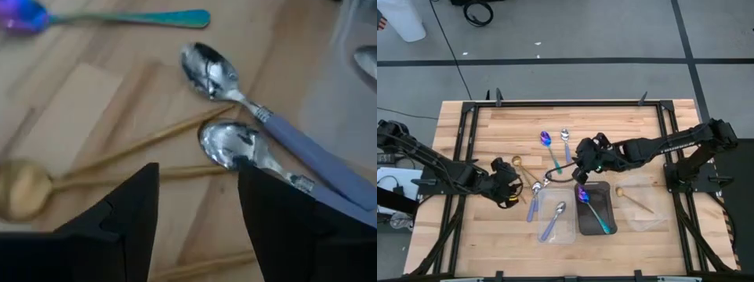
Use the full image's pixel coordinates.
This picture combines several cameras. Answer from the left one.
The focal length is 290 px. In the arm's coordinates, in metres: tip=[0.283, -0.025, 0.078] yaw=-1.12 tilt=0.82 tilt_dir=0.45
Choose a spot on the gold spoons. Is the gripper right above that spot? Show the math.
Gold spoons: at (14, 187)
Spot straight below the gripper: (193, 219)
Error right in the image ≈ -0.112 m
Error up in the image ≈ 0.016 m
Image right, in the arm's axes = (cos(yaw), sin(yaw)) = (cos(-1.12), sin(-1.12)) = (0.436, -0.900)
Image up, in the arm's axes = (-sin(yaw), cos(yaw)) = (0.900, 0.436)
Move = error right · image right + error up · image up = -0.112 · (0.436, -0.900) + 0.016 · (0.900, 0.436) = (-0.034, 0.108) m
Goal = tip + move = (0.283, -0.025) + (-0.034, 0.108) = (0.249, 0.083) m
Length of the move = √((-0.034)² + 0.108²) = 0.113 m
Lined up (within 0.02 m)? 0.113 ≥ 0.02, so no
